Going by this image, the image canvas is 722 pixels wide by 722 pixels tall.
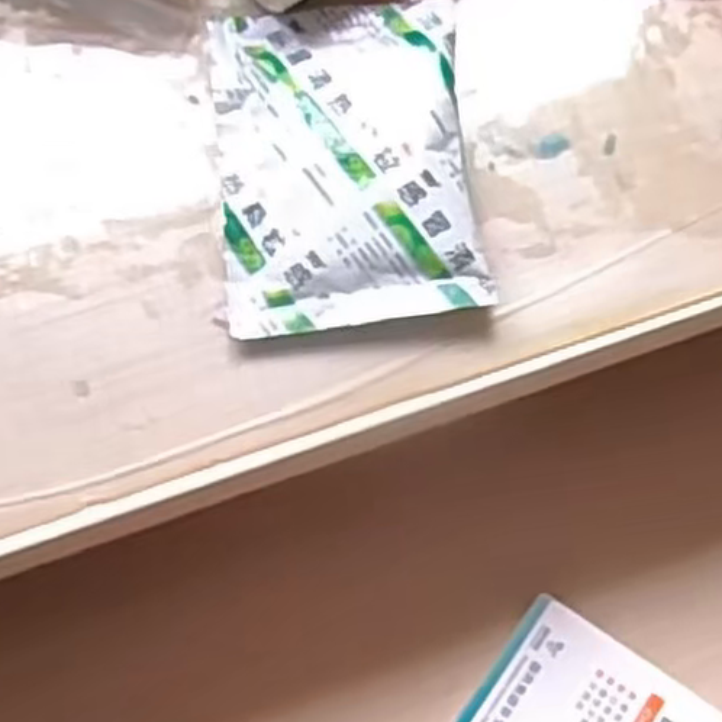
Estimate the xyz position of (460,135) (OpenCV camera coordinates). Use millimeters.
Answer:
(28, -61, 288)

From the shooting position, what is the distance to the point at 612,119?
0.297 metres

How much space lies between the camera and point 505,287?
283 millimetres

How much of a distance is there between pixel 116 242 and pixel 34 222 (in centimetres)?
2.4

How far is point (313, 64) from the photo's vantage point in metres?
0.297

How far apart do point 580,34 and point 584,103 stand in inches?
0.96

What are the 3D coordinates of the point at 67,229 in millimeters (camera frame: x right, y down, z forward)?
(-79, -35, 294)

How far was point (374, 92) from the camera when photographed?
29.0 cm

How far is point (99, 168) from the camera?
29.9cm

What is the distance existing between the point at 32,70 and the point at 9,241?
0.053 meters

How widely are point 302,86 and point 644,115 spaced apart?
97 millimetres

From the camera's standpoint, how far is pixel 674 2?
0.311 meters

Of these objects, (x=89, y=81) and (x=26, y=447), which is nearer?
(x=26, y=447)

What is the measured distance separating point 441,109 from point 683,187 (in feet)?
0.232

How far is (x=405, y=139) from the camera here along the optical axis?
284mm

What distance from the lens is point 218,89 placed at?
30.2cm

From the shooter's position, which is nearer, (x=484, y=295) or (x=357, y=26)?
(x=484, y=295)

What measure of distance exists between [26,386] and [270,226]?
0.075 metres

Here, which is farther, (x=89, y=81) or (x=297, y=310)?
(x=89, y=81)

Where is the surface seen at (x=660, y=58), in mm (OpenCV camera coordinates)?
(87, -87, 303)

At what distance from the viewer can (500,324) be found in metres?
0.278
